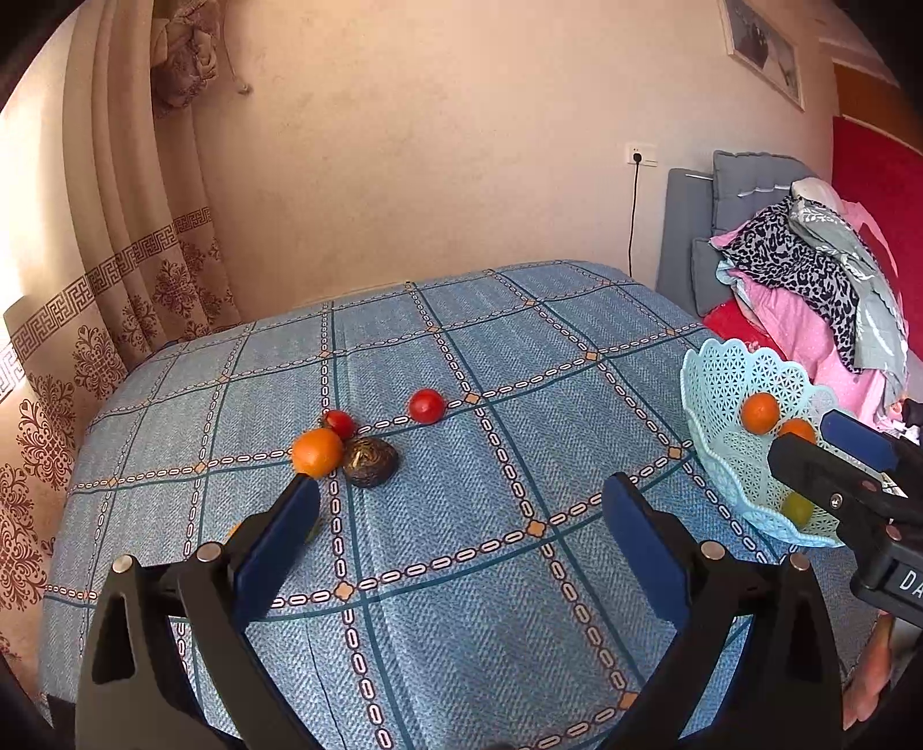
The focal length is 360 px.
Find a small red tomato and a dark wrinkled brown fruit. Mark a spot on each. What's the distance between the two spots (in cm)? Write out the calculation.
Small red tomato: at (339, 423), depth: about 26.5 cm
Dark wrinkled brown fruit: at (370, 454), depth: about 23.7 cm
Difference in the image plane: about 3.6 cm
Depth difference = 26.5 - 23.7 = 2.8 cm
Distance = sqrt(difference in the image plane^2 + depth difference^2) = sqrt(3.6^2 + 2.8^2) = 4.6 cm
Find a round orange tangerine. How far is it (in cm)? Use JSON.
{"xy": [316, 452], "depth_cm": 23.6}
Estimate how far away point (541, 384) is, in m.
0.314
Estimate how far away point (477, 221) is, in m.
1.103
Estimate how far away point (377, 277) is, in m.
1.125
